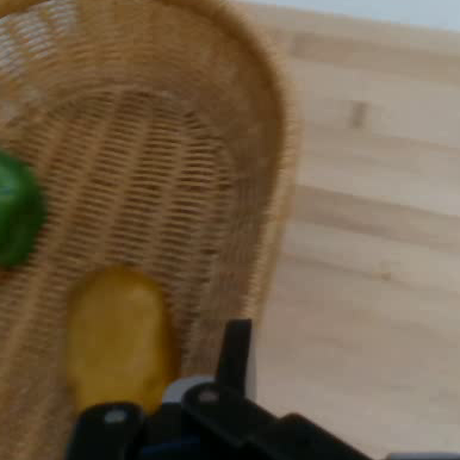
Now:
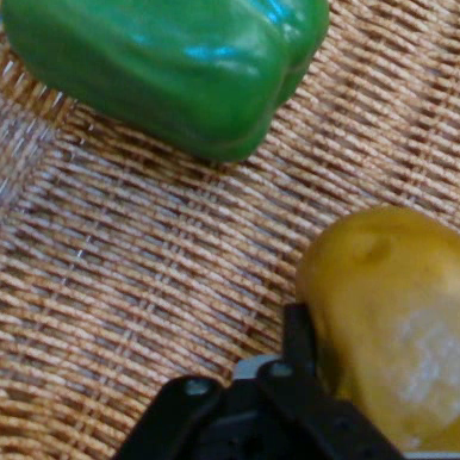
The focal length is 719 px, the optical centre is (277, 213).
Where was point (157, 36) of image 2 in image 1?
out of view
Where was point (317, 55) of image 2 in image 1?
[66, 199]
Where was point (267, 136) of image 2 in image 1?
[41, 248]
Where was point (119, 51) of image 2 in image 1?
out of view
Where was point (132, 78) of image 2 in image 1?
out of view
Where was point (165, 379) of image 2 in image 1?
out of view
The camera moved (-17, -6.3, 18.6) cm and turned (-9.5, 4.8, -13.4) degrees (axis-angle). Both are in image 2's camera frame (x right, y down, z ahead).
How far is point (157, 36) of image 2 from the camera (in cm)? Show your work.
In image 1: out of view, so can't triangulate
Estimated depth ≈ 18.0 cm
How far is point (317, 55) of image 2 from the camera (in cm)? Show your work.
In image 1: (66, 199)
Lens distortion: small
Without the rotation = (66, 199) rotated by (9.5, -4.8, 13.4) degrees = (17, 18)
Disparity in x = 17 - 317 = -300 px
Pixels from centre = 17 - 277 = -260 px
Depth = (focal length * move right - pixels from centre * move ahead) / disparity = (719 * (-17) - (-260) * 18.6) / (-300) = (-12223 - (-4836)) / (-300) = -7387 / (-300) = 24.6 cm
